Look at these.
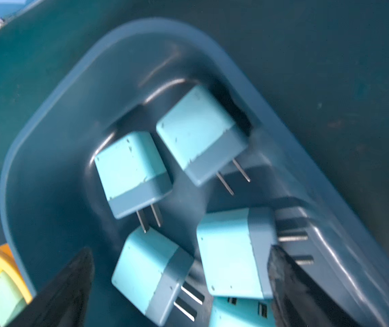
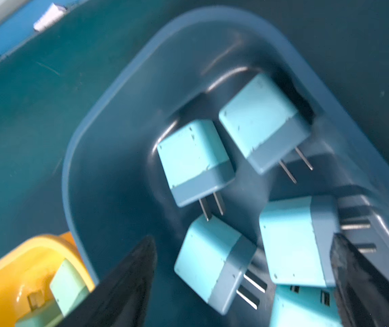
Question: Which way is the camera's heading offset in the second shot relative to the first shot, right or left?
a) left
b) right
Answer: a)

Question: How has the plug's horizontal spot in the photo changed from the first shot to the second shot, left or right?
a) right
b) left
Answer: a)

